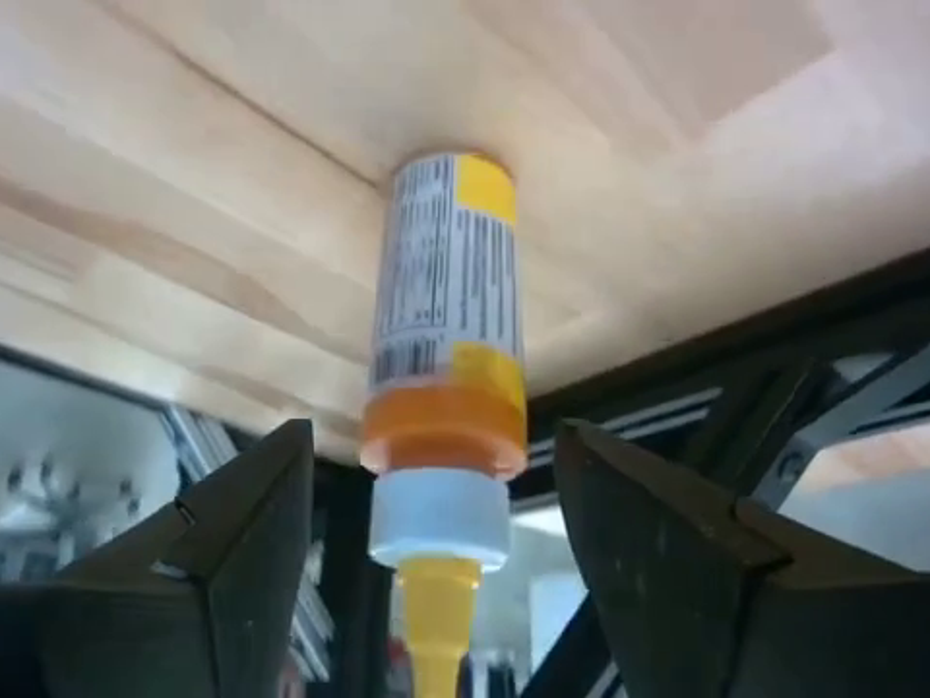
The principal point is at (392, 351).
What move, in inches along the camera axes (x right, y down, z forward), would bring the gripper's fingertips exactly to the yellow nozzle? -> (-0.1, 0.9, 0.2)
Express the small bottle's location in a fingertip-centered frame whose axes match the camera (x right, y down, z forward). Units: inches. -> (0.0, -0.3, 0.5)
